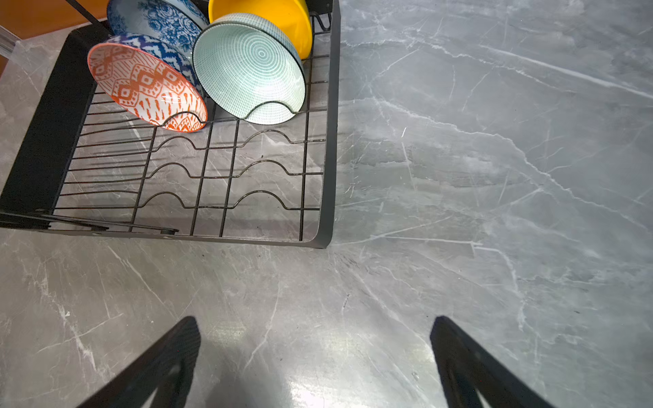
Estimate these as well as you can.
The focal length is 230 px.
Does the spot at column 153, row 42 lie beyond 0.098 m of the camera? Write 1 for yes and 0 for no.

1

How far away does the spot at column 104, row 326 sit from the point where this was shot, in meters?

around 0.283 m

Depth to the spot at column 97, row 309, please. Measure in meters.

around 0.292 m

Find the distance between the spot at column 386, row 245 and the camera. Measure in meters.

around 0.230 m

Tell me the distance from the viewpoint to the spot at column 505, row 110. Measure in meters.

around 0.235 m

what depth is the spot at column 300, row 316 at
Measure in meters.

around 0.232 m

